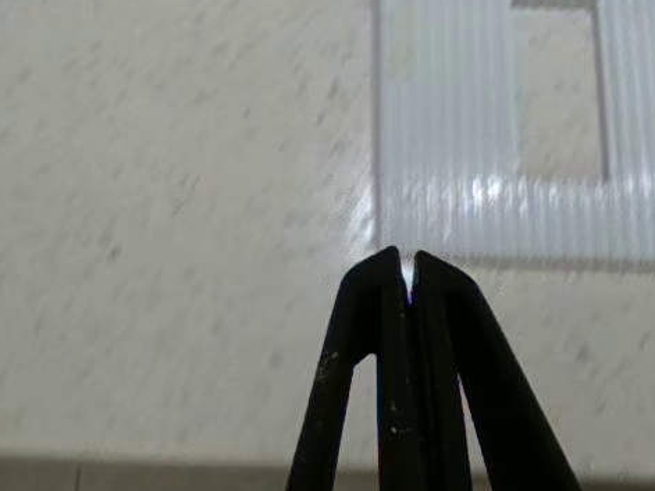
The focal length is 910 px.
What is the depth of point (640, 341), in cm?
29.0
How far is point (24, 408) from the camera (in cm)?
27.1
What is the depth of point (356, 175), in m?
0.300
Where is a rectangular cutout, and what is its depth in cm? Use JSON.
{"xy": [563, 96], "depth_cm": 31.1}
